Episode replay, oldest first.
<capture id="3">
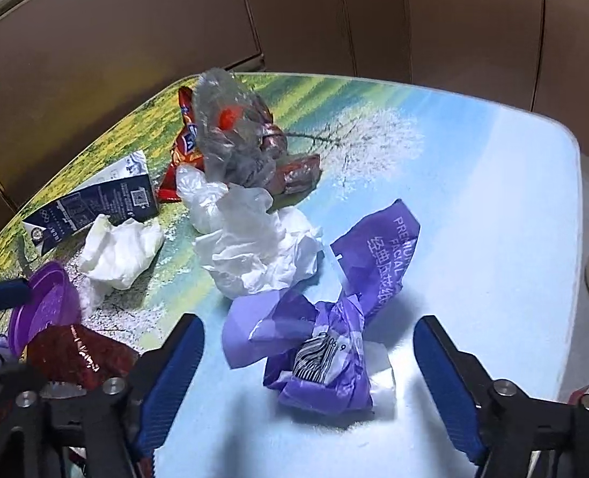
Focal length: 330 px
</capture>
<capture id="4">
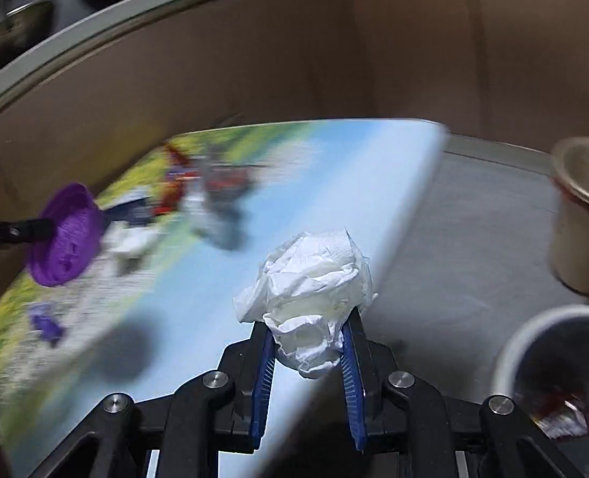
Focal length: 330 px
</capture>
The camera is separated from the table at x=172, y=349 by 23.8 centimeters.
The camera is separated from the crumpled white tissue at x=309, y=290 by 11.1 centimeters.
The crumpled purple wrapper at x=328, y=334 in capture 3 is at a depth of 12.0 centimeters.
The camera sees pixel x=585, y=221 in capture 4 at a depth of 44.7 centimeters.
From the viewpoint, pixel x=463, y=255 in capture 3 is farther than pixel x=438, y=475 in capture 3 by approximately 6.7 centimeters.
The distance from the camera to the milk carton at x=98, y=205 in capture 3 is 24.0 centimeters.
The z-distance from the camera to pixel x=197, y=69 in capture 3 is 54.9 centimeters.
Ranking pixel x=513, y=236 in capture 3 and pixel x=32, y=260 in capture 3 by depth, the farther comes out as pixel x=32, y=260 in capture 3.
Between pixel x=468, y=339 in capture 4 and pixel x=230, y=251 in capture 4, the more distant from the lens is pixel x=468, y=339 in capture 4.
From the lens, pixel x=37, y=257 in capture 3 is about 26.9 centimeters away.
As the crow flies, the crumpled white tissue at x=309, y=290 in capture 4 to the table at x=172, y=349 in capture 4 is 17.6 centimeters.
